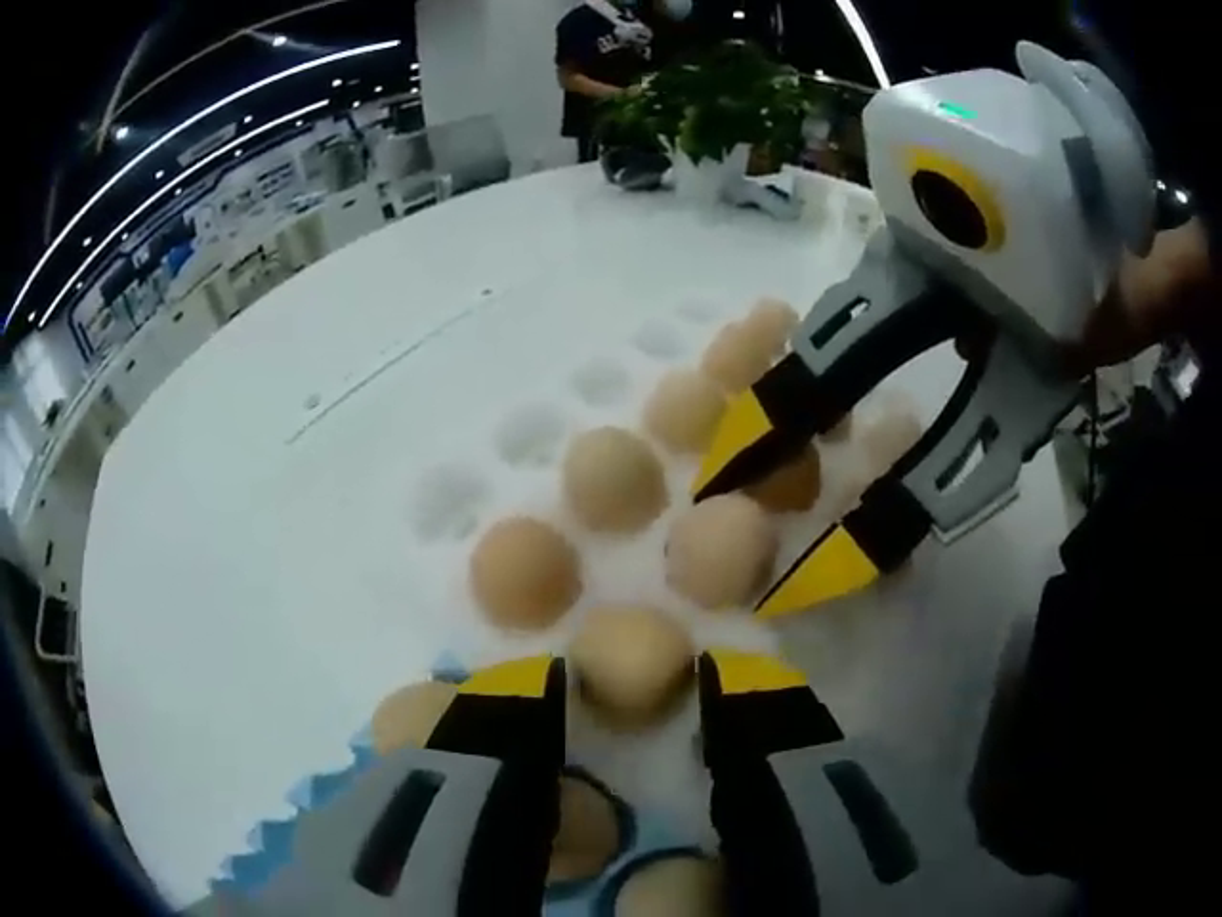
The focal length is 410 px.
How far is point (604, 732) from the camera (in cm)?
11.0
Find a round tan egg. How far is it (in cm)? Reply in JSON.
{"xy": [524, 564], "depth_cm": 13.3}
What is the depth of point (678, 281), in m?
0.374
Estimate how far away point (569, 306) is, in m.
0.343
